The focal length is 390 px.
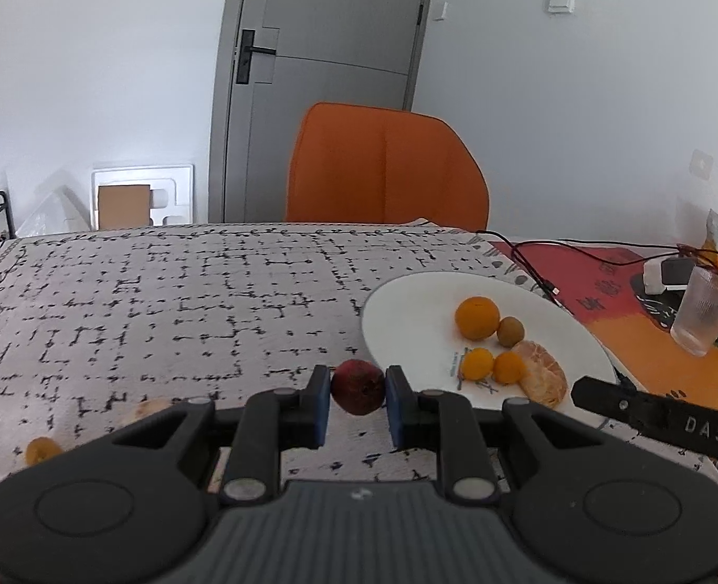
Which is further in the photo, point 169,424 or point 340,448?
point 340,448

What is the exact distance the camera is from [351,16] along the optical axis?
1.36 m

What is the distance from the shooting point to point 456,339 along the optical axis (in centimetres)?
32.3

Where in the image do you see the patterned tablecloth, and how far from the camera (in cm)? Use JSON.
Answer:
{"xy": [154, 309], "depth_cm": 29.8}

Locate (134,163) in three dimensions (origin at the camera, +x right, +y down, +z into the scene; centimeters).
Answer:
(-94.6, -53.3, 138.1)

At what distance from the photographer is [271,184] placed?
163.9cm

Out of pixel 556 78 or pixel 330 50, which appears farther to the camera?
pixel 330 50

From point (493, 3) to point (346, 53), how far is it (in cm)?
66.7

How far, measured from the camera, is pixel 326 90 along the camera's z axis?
1.51 metres

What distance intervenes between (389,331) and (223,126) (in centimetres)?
146.8

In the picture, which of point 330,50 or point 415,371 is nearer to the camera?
point 415,371

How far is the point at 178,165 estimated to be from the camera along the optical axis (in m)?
1.46

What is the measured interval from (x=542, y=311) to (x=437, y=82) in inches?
56.83

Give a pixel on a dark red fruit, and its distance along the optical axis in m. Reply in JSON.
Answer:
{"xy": [357, 385], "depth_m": 0.133}

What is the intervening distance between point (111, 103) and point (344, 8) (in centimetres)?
105.1

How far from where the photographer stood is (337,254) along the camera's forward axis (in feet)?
1.42

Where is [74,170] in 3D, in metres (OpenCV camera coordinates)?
(-1.219, -0.508, 1.287)

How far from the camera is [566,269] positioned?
1.799 ft

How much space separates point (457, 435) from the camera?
0.08 meters
